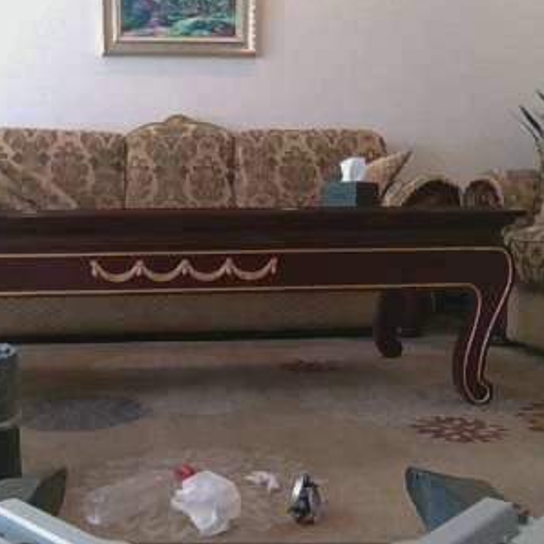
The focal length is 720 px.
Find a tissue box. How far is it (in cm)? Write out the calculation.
Position in the image: (340, 192)
Endpoints: (324, 193), (378, 193)
Apparent span = 378 - 324 = 54 px
True span ≈ 15.4 cm
Distance = focal length · true span / apparent span = 720 · 15.4 / 54 = 205.3 cm
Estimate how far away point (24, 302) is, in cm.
285.0
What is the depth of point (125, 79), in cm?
368.9
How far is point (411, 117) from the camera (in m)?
3.81
